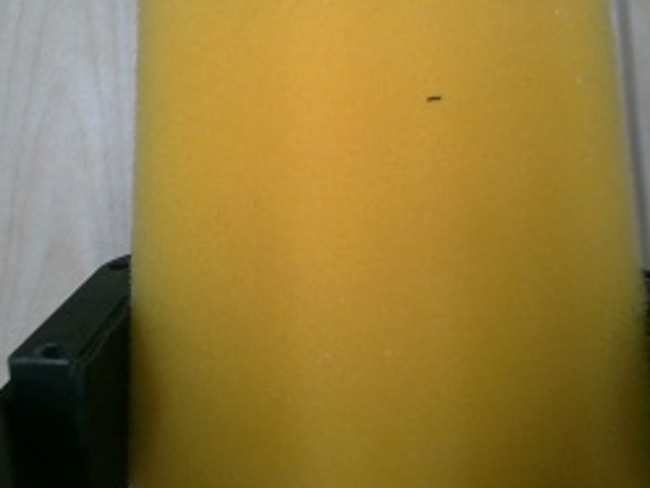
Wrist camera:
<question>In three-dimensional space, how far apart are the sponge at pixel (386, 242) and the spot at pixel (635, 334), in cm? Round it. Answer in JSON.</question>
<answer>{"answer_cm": 3}</answer>
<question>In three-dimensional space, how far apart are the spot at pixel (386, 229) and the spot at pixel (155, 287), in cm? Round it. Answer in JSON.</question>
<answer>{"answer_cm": 3}</answer>
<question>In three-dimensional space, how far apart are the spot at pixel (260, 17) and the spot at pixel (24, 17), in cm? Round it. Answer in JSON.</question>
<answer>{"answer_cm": 12}</answer>
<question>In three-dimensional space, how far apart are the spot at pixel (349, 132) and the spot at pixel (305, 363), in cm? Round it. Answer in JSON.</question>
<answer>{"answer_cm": 3}</answer>
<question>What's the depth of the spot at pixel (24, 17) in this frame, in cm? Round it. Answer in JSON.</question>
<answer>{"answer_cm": 16}</answer>
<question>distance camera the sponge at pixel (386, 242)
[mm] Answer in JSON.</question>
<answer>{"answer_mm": 67}</answer>
